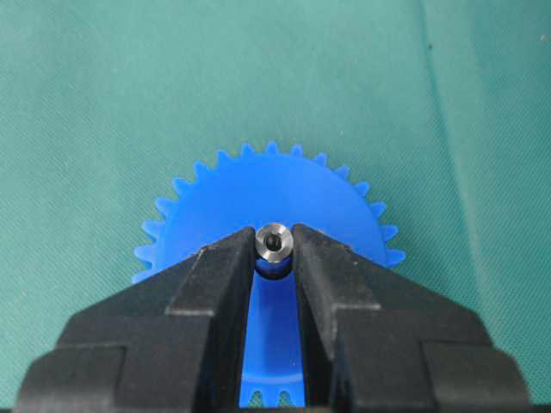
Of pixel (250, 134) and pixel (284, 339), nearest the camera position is pixel (284, 339).
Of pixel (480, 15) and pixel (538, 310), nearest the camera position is pixel (538, 310).
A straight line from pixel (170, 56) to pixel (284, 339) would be 14.0 cm long.
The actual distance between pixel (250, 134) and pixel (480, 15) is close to 12.2 cm.
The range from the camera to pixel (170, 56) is 24.6 cm.
